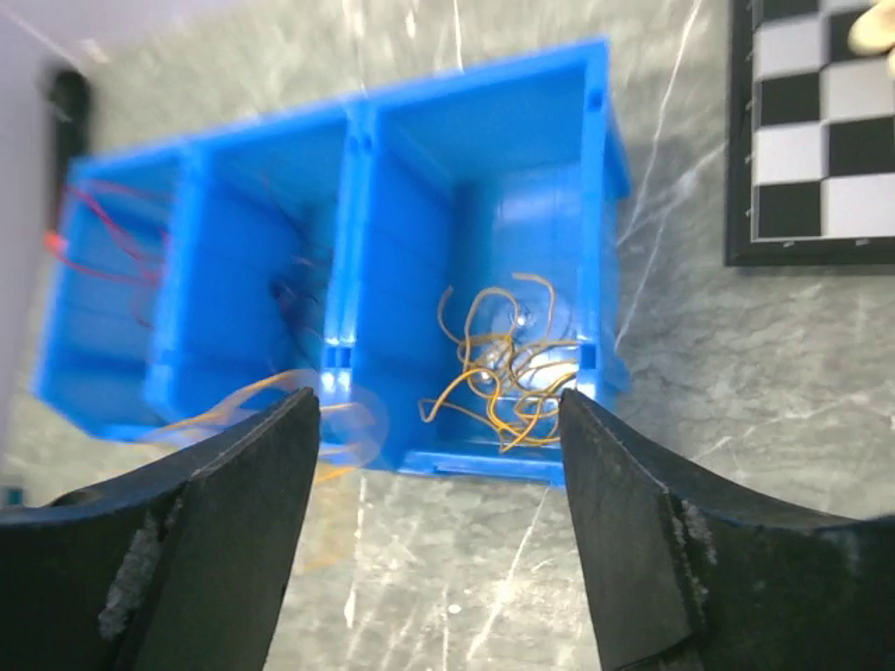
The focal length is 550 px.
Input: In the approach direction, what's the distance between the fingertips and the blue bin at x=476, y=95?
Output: About 0.237 meters
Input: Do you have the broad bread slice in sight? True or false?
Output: False
